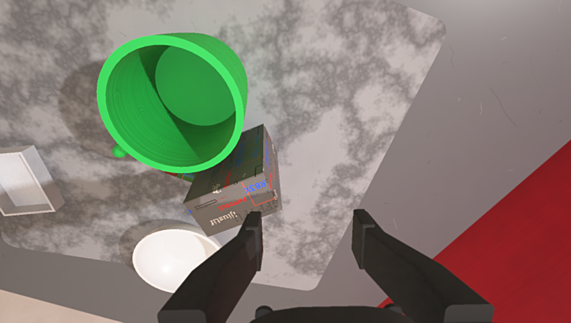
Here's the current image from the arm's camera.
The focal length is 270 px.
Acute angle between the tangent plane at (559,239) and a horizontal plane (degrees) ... 90
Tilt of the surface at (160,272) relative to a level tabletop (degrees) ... 57
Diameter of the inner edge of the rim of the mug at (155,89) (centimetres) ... 8
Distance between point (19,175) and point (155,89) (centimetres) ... 18
